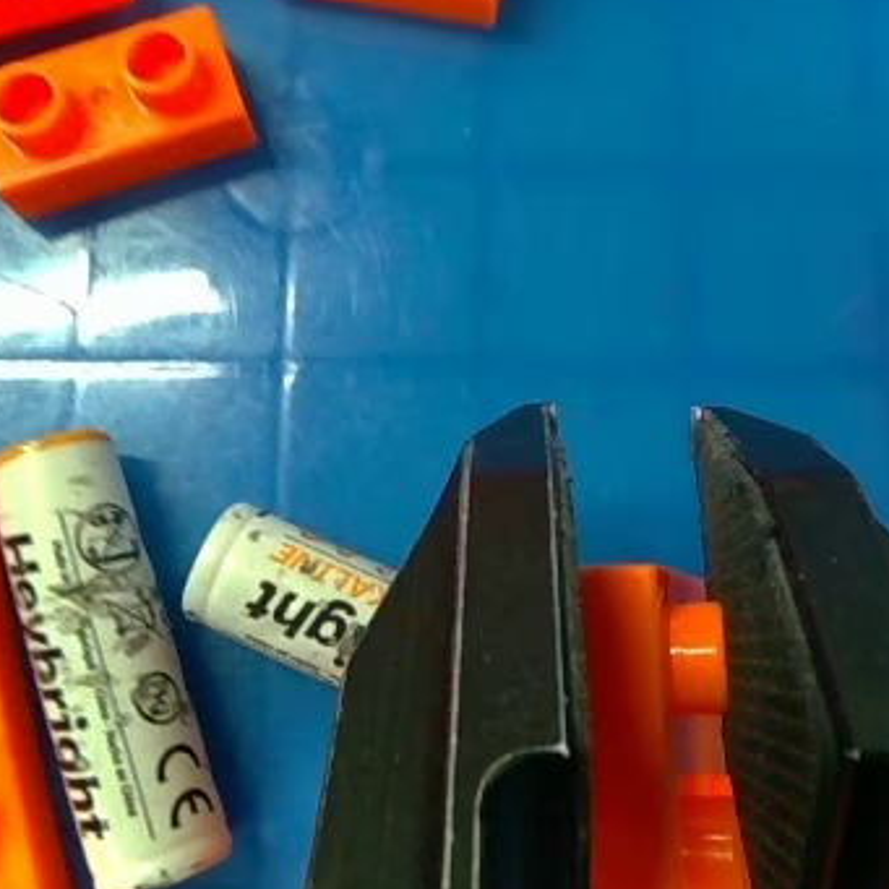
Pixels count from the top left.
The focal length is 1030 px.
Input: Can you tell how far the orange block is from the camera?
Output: Approx. 87 millimetres
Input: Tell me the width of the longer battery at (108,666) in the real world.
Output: Approx. 14 millimetres
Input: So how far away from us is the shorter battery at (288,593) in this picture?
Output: Approx. 110 millimetres
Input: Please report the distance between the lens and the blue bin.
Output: Approx. 133 millimetres
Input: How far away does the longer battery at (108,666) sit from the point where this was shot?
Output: Approx. 106 millimetres
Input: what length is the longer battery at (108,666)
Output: Approx. 47 millimetres
